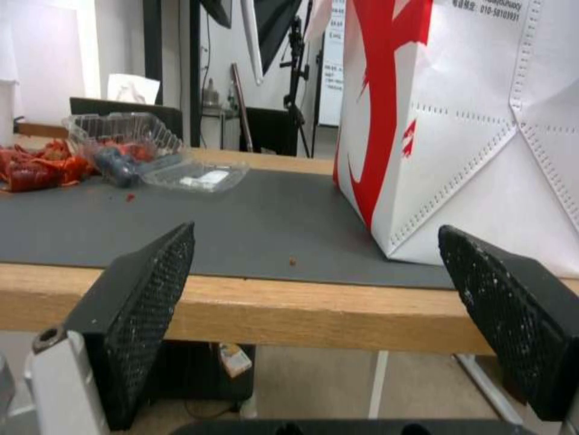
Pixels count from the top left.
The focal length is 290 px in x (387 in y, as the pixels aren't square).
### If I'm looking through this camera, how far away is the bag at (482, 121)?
Looks like 231 mm.

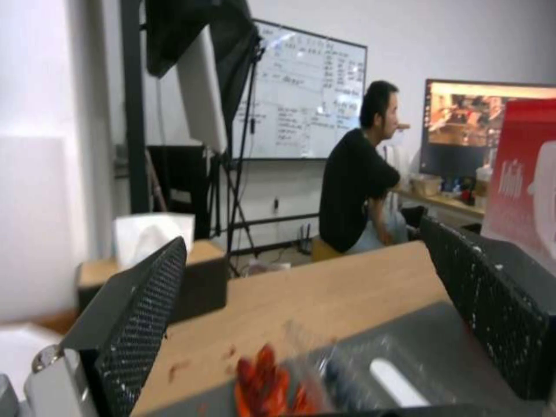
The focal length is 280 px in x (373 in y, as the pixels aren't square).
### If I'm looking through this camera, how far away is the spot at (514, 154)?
Looks like 417 mm.

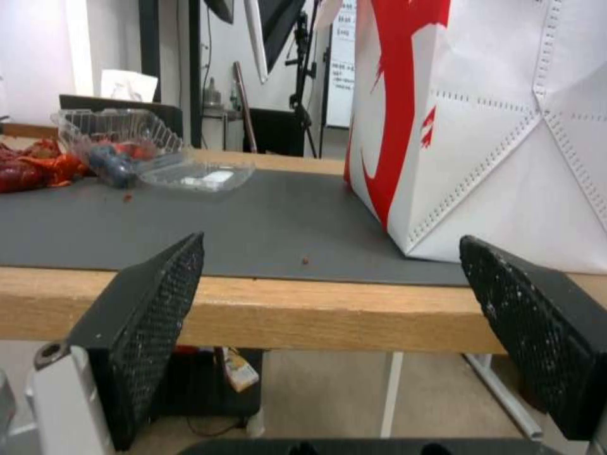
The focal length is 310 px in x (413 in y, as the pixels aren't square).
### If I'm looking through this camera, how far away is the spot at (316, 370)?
Looks like 1383 mm.

